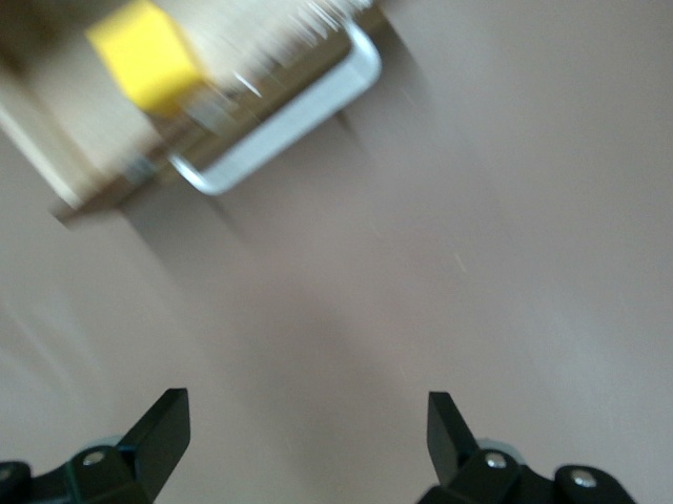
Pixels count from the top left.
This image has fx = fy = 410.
If the gripper moves 60 mm straight forward, do its fingertips overshoot the position level with the small bright yellow cube @ (141, 46)? (Y/N) -> N
The location of the handle @ (353, 76): how do I move the small bright yellow cube @ (141, 46) there, using the camera's left/right, up/down and forward/back? -> Right: 144 mm; down: 11 mm; forward: 21 mm
